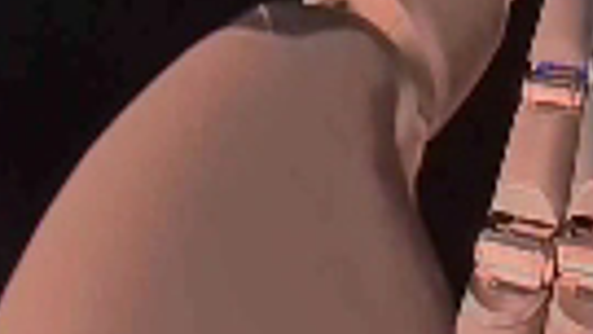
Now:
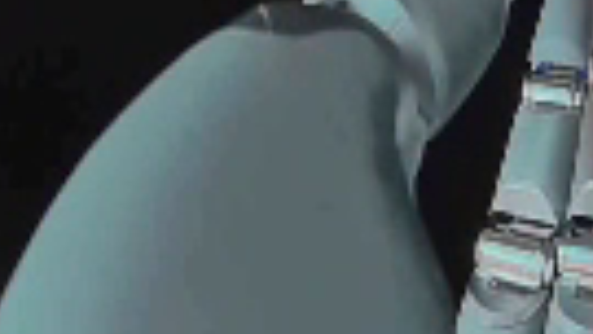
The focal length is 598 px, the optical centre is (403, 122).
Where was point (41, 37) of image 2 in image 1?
[47, 30]
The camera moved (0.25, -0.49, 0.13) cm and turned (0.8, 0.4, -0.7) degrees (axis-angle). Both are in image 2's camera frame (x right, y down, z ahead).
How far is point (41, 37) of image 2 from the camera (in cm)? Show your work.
In image 1: (47, 30)
Lens distortion: too large to triangulate
Depth by eye ~ 79.5 cm
